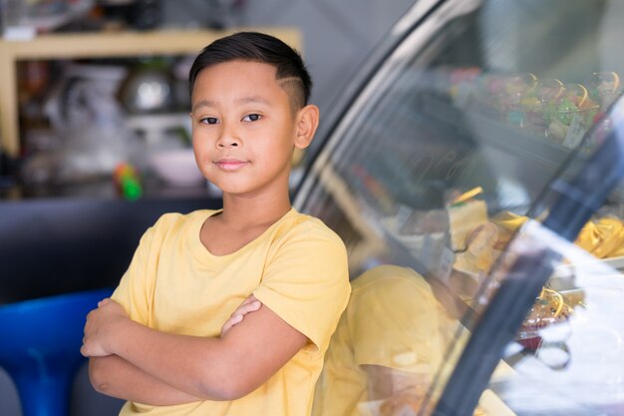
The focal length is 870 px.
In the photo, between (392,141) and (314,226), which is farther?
(392,141)

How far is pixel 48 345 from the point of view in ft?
5.01

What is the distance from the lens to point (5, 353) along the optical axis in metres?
1.51

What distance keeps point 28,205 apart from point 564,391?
188 cm

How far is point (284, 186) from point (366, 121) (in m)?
0.64

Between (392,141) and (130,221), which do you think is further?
(130,221)

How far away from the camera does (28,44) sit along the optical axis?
2684 mm

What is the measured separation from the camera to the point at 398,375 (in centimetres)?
108

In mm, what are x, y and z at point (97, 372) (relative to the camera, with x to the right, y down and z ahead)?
(-264, 202, 1064)

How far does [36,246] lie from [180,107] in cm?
67

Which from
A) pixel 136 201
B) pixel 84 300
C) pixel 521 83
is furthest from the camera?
pixel 136 201

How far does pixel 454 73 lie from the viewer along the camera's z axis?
5.03 feet

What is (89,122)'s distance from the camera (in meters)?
2.79

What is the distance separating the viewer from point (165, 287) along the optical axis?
107 centimetres

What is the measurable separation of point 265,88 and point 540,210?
348 millimetres

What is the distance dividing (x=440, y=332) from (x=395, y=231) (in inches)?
14.5

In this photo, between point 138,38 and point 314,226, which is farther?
point 138,38

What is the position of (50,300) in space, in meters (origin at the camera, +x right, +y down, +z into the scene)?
(-0.46, 0.16, 1.51)

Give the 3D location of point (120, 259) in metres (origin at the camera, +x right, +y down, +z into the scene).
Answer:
(-0.55, 0.15, 2.49)

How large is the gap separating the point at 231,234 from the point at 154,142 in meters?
1.80

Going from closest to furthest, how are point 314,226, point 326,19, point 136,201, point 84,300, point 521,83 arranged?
point 314,226 → point 521,83 → point 84,300 → point 136,201 → point 326,19

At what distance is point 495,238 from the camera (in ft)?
3.39

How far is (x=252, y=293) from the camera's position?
957 mm
